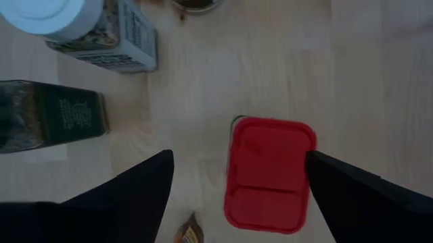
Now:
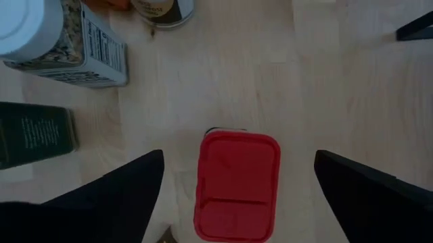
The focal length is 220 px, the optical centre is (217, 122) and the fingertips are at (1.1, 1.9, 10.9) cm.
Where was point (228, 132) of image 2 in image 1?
[261, 119]
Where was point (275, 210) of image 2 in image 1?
[307, 200]
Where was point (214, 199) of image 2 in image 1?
[245, 186]
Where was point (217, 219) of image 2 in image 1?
[247, 207]
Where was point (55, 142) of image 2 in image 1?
[89, 124]
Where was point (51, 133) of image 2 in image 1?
[85, 116]
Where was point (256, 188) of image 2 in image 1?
[289, 177]
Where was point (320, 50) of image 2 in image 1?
[358, 38]
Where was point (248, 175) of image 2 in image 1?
[281, 163]
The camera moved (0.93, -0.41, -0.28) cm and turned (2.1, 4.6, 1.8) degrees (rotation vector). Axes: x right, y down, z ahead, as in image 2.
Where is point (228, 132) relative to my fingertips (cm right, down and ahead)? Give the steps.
Match in image 1: (261, 119)
Lens distortion: small
Without the rotation = (261, 119) rotated by (-2.1, -4.6, -1.8) degrees = (243, 126)
Disparity in x = 243 - 228 = 15 px
Pixels from centre = 243 - 217 = 26 px
Depth = (focal length · move right - pixels from centre · move ahead) / disparity = (220 · 0.93 - 26 · (-0.28)) / 15 = (204.6 - (-7.28)) / 15 = 211.88 / 15 = 14.1 cm
Right of the camera = (x - centre x) · depth / focal length = (228 - 217) · 14.1 / 220 = 0.7 cm
Down from the camera = (y - centre y) · depth / focal length = (132 - 122) · 14.1 / 220 = 0.6 cm
From the fingertips = (right, down, depth) - fingertips = (0.7, 0.6, 14.1) - (1.1, 1.9, 10.9) = (-0.4, -1.3, 3.2) cm
Between the fingers? no
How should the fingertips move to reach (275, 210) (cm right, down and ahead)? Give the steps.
Match in image 1: (307, 200)
Lens distortion: small
Without the rotation = (307, 200) rotated by (-2.1, -4.6, -1.8) degrees = (290, 204)
Disparity in x = 290 - 275 = 15 px
Pixels from centre = 290 - 217 = 73 px
Depth = (focal length · move right - pixels from centre · move ahead) / disparity = (220 · 0.93 - 73 · (-0.28)) / 15 = (204.6 - (-20.44)) / 15 = 225.04 / 15 = 15.0 cm
Right of the camera = (x - centre x) · depth / focal length = (275 - 217) · 15.0 / 220 = 4.0 cm
Down from the camera = (y - centre y) · depth / focal length = (210 - 122) · 15.0 / 220 = 6.0 cm
From the fingertips = (right, down, depth) - fingertips = (4.0, 6.0, 15.0) - (1.1, 1.9, 10.9) = (2.9, 4.1, 4.1) cm
Between the fingers? no
